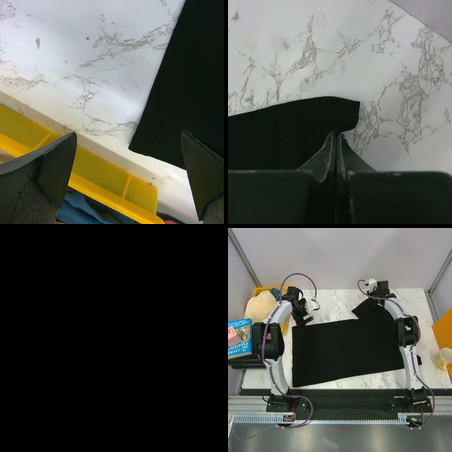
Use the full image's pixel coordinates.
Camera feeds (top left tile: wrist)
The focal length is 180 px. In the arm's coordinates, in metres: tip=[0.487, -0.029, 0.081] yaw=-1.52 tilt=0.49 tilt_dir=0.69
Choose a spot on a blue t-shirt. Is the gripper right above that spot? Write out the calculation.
Blue t-shirt: pixel (83, 210)
Spot straight below the gripper: (146, 102)
Gap right in the picture: about -0.057 m
Gap up in the picture: about -0.119 m
Picture right, in the arm's axes = (cos(yaw), sin(yaw)) = (cos(-1.52), sin(-1.52)) = (0.051, -0.999)
Picture up, in the arm's axes = (-sin(yaw), cos(yaw)) = (0.999, 0.051)
Move = gap right * picture right + gap up * picture up = -0.057 * (0.051, -0.999) + (-0.119) * (0.999, 0.051) = (-0.122, 0.051) m
Target = tip + move = (0.487, -0.029) + (-0.122, 0.051) = (0.365, 0.022) m
Distance to move = sqrt((-0.122)^2 + 0.051^2) = 0.132 m
Lined up (within 0.02 m)? 0.132 >= 0.02, so no
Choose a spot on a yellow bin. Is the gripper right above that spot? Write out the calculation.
Yellow bin: pixel (99, 170)
Spot straight below the gripper: (146, 102)
Gap right in the picture: about -0.054 m
Gap up in the picture: about -0.096 m
Picture right, in the arm's axes = (cos(yaw), sin(yaw)) = (cos(-1.52), sin(-1.52)) = (0.051, -0.999)
Picture up, in the arm's axes = (-sin(yaw), cos(yaw)) = (0.999, 0.051)
Move = gap right * picture right + gap up * picture up = -0.054 * (0.051, -0.999) + (-0.096) * (0.999, 0.051) = (-0.099, 0.049) m
Target = tip + move = (0.487, -0.029) + (-0.099, 0.049) = (0.388, 0.020) m
Distance to move = sqrt((-0.099)^2 + 0.049^2) = 0.110 m
Lined up (within 0.02 m)? 0.110 >= 0.02, so no
